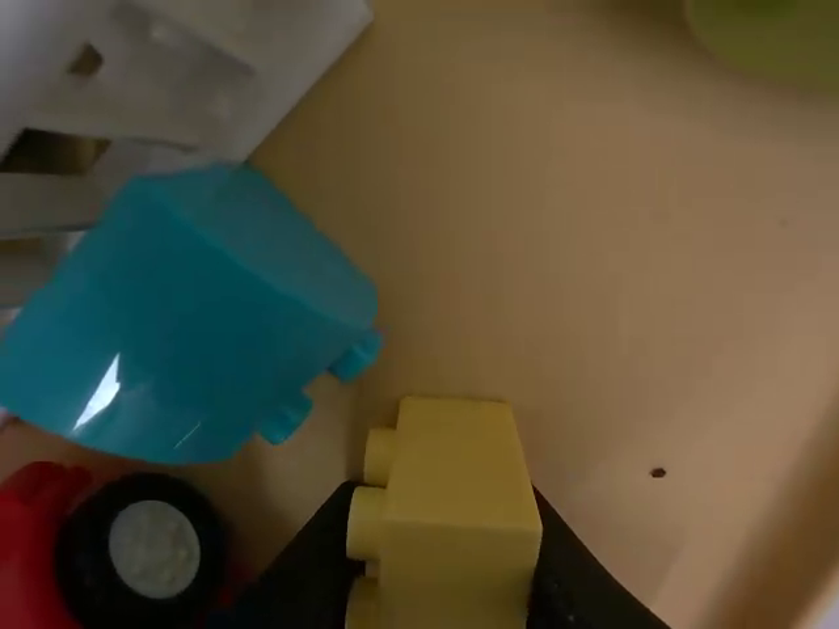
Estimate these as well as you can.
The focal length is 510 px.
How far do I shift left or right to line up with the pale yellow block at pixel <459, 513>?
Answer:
Centering the tool tip on the pale yellow block at pixel <459, 513> calls for a sideways translation of 3 mm right.
